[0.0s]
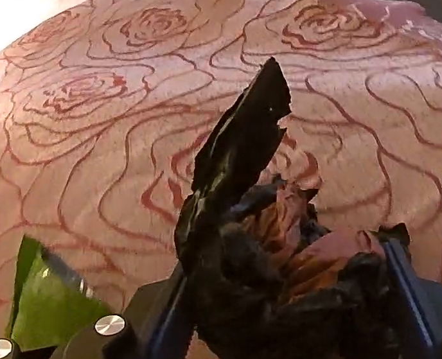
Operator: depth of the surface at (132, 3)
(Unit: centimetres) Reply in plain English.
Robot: About 35.0 cm from the camera.
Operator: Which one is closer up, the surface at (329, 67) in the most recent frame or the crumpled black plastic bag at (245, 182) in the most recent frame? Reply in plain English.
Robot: The crumpled black plastic bag at (245, 182) in the most recent frame is nearer the lens.
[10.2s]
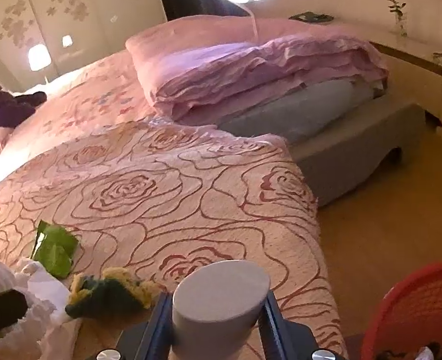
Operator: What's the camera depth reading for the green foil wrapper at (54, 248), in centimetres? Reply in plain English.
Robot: That's 25.5 cm.
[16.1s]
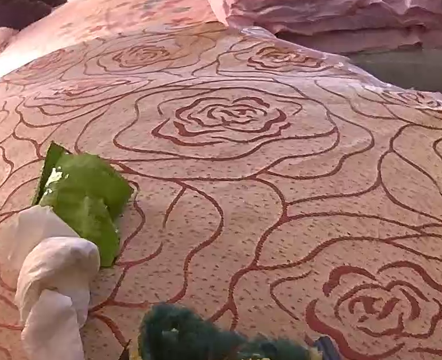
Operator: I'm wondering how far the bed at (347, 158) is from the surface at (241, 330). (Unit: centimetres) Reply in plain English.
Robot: Around 11.5 cm, point to point.
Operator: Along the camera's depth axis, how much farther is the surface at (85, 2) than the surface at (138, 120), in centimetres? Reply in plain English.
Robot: The surface at (85, 2) is farther by 108.8 cm.
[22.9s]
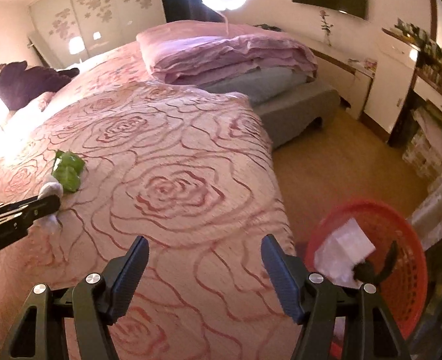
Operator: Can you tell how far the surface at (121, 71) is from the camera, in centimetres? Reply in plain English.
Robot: Somewhere near 91.9 cm.
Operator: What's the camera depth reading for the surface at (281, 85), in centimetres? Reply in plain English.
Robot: 90.5 cm or so.
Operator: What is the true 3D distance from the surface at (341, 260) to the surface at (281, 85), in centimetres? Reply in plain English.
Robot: My estimate is 91.8 cm.
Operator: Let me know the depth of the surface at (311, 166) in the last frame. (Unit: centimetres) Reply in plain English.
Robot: Looks like 100.2 cm.
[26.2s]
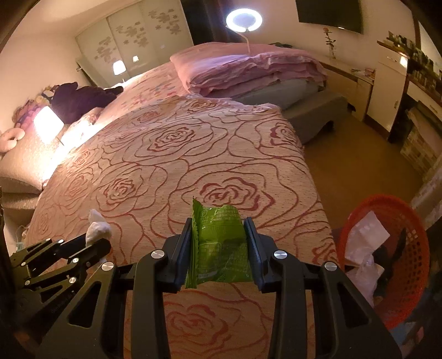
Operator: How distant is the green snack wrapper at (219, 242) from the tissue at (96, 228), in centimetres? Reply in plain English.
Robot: About 13.7 cm, straight-line.
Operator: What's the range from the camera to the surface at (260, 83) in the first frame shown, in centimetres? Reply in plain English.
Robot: Roughly 10.3 cm from the viewpoint.
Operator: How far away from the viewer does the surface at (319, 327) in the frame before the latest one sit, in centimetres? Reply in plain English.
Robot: 4.6 cm or so.
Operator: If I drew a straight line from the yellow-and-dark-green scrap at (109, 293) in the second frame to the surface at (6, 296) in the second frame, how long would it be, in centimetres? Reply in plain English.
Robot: About 8.0 cm, straight-line.
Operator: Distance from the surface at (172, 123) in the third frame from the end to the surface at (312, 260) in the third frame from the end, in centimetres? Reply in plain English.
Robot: Just about 12.9 cm.
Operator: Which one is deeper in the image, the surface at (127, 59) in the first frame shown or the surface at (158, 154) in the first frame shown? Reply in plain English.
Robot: My answer is the surface at (127, 59) in the first frame shown.
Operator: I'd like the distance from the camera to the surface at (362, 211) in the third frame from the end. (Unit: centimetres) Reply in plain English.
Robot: 16.2 cm.
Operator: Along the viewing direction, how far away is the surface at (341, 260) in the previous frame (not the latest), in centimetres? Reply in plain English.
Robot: I'd say 20.9 cm.
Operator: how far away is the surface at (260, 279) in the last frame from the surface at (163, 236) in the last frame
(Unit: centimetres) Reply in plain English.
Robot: It's about 12.4 cm.
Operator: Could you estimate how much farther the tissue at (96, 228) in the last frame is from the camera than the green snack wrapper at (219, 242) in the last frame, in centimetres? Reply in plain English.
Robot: It's 4.6 cm farther away.
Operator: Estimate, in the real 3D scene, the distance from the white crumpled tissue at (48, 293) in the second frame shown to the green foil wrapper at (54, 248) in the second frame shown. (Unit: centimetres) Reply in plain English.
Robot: I get 6.4 cm.
